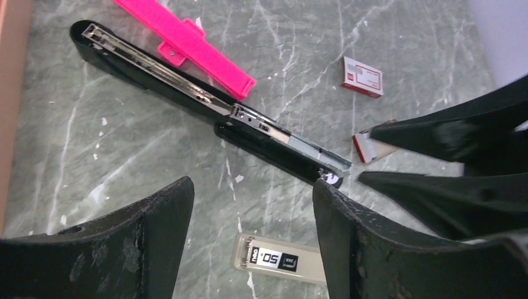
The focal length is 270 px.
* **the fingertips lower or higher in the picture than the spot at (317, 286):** higher
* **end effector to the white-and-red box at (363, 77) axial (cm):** 22.3
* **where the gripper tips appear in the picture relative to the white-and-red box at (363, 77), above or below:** below
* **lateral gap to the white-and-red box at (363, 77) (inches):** right by 5.5
